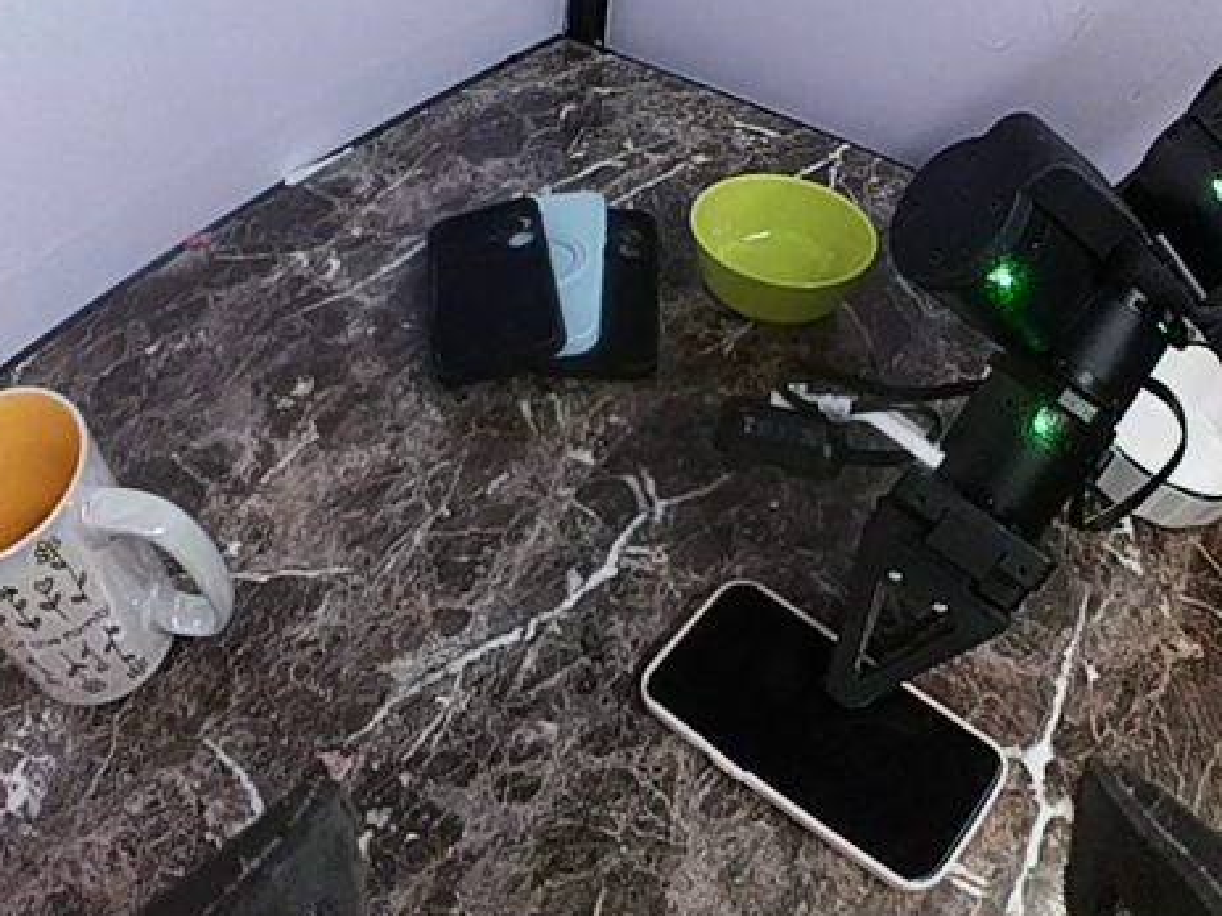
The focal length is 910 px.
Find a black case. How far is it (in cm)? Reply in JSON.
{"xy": [497, 326], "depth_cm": 49.3}
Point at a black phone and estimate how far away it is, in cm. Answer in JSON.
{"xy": [896, 777], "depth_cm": 34.4}
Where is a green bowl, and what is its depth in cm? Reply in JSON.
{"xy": [785, 246], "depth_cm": 58.0}
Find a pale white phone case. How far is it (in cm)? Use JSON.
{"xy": [798, 814], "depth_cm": 32.9}
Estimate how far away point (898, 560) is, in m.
0.321
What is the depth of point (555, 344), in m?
0.479
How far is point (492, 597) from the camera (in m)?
0.396
